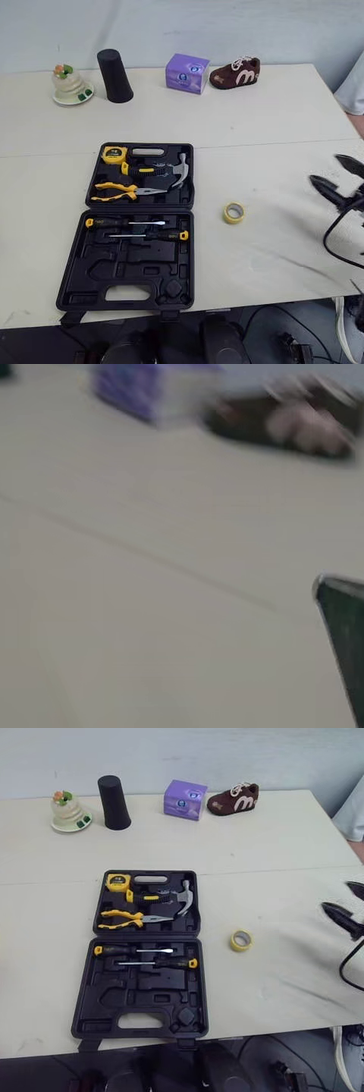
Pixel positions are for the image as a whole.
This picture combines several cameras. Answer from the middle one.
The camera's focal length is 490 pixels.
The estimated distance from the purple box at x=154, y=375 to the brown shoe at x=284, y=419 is 13.9 centimetres.
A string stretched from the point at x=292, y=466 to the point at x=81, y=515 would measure 22.5 centimetres.
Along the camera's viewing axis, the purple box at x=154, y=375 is 50.8 centimetres out.
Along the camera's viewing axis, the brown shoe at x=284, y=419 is 50.2 centimetres out.
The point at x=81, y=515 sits 31.8 centimetres from the camera.
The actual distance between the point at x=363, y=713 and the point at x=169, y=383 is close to 47.2 centimetres.
